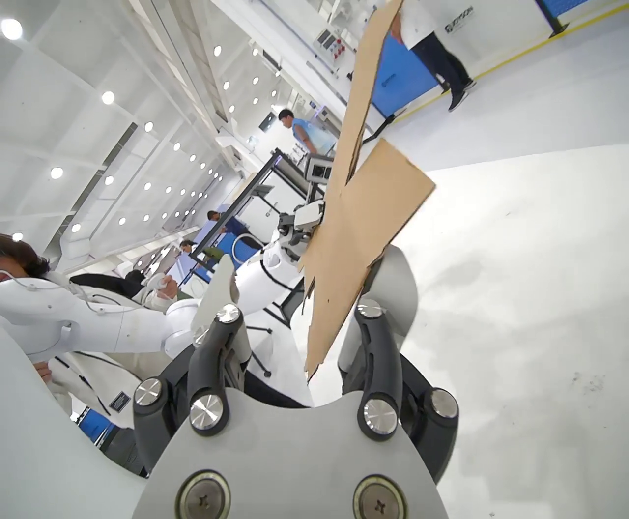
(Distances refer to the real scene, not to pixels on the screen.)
A straight line from the spot at pixel (209, 178) to the spot at pixel (228, 181) would be 43 cm long.
A straight line from the spot at pixel (160, 93) to the spot at pixel (419, 296) would be 502 cm long.
A straight line from the spot at pixel (75, 22) to the spot at pixel (63, 49) would be 31 cm long.
The distance from the camera to the spot at pixel (160, 93) is 379 cm.
